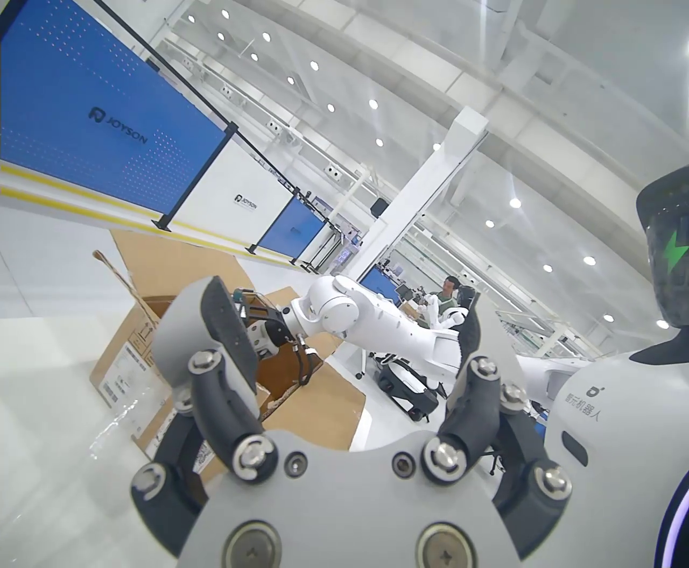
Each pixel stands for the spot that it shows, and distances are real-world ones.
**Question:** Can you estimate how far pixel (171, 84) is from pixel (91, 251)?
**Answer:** 124.5 cm or so.

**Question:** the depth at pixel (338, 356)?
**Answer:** It's about 296.4 cm away.

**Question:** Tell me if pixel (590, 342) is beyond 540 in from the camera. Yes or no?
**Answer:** No.

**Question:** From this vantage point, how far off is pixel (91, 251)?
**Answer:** Approximately 144.5 cm.

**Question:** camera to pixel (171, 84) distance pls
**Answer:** Estimated at 166.4 cm.

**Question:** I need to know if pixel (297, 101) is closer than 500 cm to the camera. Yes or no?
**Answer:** No.

